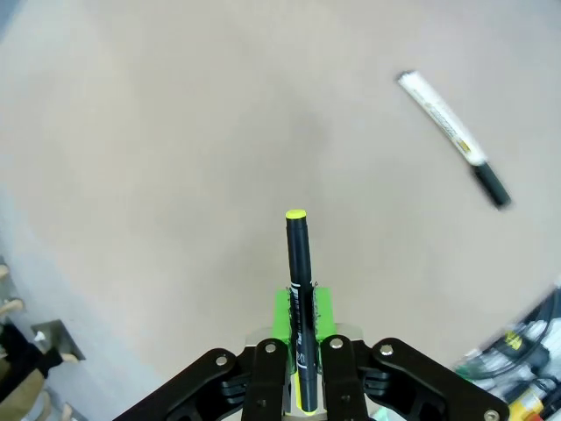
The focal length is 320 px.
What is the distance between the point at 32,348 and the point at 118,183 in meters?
1.98

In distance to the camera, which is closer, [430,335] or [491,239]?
[491,239]

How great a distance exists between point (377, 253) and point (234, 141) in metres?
0.14

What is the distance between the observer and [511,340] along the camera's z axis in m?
0.38

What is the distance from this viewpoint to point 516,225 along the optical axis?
0.23 metres

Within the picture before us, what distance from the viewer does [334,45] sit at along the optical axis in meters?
0.20

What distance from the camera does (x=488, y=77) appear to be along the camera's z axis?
0.636 ft

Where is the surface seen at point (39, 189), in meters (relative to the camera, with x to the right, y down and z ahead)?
(-0.245, -0.024, 0.259)

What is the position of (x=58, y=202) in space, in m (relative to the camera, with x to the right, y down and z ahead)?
(-0.217, -0.011, 0.260)

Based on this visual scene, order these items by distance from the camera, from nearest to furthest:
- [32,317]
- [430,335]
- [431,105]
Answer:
[431,105] → [430,335] → [32,317]

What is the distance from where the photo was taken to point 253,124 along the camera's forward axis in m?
0.22

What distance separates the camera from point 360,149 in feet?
0.73

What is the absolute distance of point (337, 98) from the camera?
8.37 inches

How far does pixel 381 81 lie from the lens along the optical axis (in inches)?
8.09

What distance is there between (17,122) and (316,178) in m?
0.31

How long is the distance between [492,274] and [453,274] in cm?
4.3

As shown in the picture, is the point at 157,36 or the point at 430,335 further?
the point at 430,335

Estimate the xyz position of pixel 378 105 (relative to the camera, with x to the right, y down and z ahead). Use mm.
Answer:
(71, -77, 211)

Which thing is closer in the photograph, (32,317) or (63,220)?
(63,220)

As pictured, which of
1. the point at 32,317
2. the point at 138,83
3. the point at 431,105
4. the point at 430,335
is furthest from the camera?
the point at 32,317

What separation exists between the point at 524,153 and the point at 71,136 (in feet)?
1.30

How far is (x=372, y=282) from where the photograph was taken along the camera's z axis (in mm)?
252

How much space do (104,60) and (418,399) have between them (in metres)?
0.30
